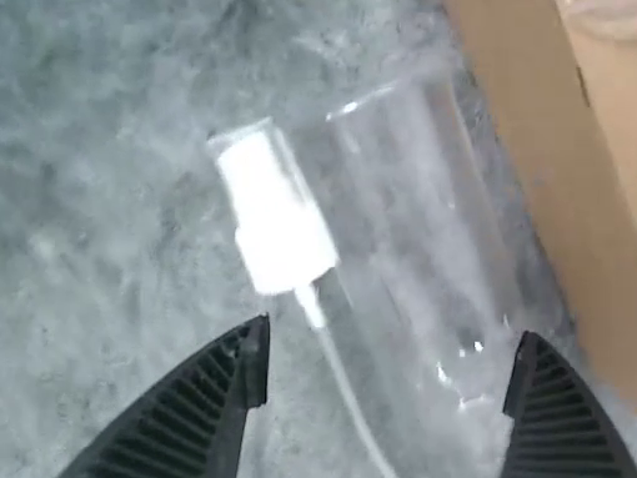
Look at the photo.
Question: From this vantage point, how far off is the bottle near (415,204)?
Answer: 0.170 m

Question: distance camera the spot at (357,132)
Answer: 0.162 m

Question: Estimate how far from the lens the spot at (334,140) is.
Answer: 0.162 m

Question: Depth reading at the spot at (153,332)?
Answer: 0.164 m

